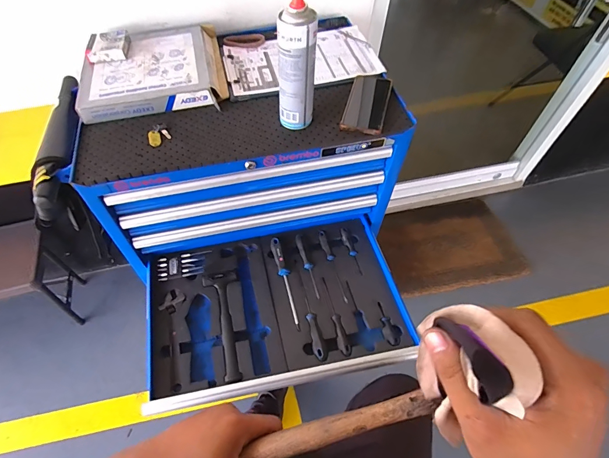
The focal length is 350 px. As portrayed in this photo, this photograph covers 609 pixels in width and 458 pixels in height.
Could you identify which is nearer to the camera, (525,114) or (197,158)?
(197,158)

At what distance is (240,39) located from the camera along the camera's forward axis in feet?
2.968

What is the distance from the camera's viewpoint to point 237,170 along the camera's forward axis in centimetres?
69.1

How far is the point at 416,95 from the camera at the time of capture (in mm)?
2540

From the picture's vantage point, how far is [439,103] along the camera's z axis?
2453mm

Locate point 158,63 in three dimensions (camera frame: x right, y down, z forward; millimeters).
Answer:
(-331, -369, 781)

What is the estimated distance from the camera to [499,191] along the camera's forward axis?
1.995 meters

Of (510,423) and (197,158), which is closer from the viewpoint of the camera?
(510,423)

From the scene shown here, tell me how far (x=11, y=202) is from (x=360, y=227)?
1255 mm

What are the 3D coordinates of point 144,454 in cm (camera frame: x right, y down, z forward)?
(-13.5, 19.0, 27.3)

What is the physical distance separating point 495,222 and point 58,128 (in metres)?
1.814

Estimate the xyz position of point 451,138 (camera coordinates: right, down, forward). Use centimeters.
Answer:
(79.8, -49.0, 207.9)

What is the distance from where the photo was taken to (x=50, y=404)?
1334 mm

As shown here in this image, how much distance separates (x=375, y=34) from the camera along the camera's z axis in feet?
3.495

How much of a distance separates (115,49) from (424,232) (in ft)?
4.787

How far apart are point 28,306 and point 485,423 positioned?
1.727 m

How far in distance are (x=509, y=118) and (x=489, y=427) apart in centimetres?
223.4

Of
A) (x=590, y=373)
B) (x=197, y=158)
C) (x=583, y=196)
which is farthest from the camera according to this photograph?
(x=583, y=196)

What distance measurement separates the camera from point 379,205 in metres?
0.922

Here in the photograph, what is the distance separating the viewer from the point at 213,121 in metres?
0.726

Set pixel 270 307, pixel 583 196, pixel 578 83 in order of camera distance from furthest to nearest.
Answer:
pixel 583 196 → pixel 578 83 → pixel 270 307

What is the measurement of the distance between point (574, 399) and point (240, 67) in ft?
2.739
